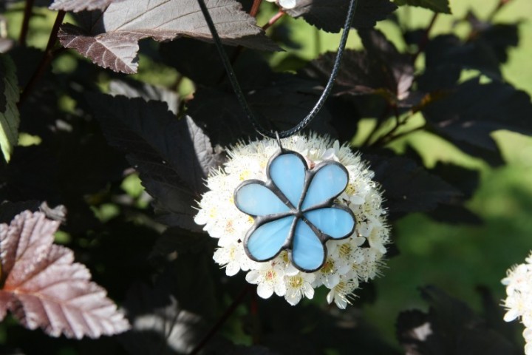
### Depth of the white flower cluster located at (281, 268) from the viewer? (in centimeters) Roughly is fine.
approx. 26 cm

### Depth of the thin twig located at (44, 58) from the viewer? (in centimeters) Roughly is fine.
approx. 29 cm

### Depth of the pendant located at (295, 210) from the viewer? (in centimeters) Roughly is fine.
approx. 27 cm

### Depth of the burgundy leaf located at (369, 69) from the viewer? (in centimeters) Roughly is fine.
approx. 35 cm

### Depth of point (248, 133) from the viewer? (in centimeters) Roughly is fine.
approx. 31 cm

